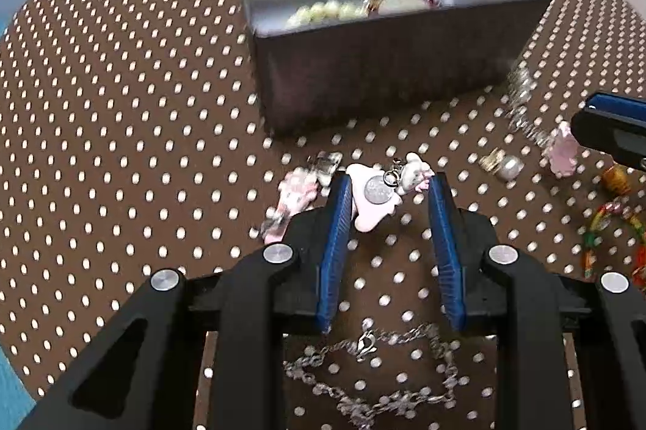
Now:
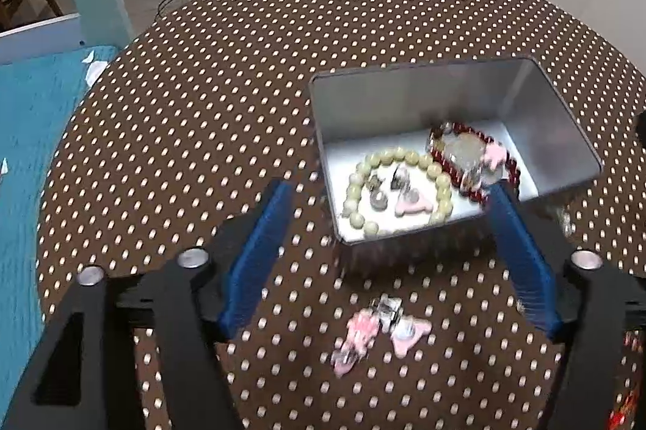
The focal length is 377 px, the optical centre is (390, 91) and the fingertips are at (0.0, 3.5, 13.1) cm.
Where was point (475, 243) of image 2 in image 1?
[423, 96]
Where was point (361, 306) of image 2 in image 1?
[294, 165]
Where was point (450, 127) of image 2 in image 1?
out of view
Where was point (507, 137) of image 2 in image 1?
out of view
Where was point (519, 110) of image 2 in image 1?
out of view
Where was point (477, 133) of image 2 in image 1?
out of view
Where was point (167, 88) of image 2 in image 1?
out of view
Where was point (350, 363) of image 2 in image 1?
[283, 229]
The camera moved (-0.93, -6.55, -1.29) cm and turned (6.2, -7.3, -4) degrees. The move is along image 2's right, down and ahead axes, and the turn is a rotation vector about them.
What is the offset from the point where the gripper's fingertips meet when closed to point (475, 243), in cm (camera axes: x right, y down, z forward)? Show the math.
In image 1: (423, 96)
Lens distortion: too large to triangulate
Depth ≈ 19.1 cm
Right of the camera ≈ 4.6 cm
Down from the camera ≈ 8.4 cm
From the fingertips = (right, down, depth) - fingertips = (4.6, 8.4, 19.1) - (0.0, 3.5, 13.1) = (4.6, 4.9, 6.0) cm
Between the fingers? no
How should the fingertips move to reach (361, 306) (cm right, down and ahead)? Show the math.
In image 1: (294, 165)
Lens distortion: too large to triangulate
Depth ≈ 17.7 cm
Right of the camera ≈ -1.6 cm
Down from the camera ≈ 11.5 cm
From the fingertips = (right, down, depth) - fingertips = (-1.6, 11.5, 17.7) - (0.0, 3.5, 13.1) = (-1.6, 8.0, 4.6) cm
Between the fingers? no
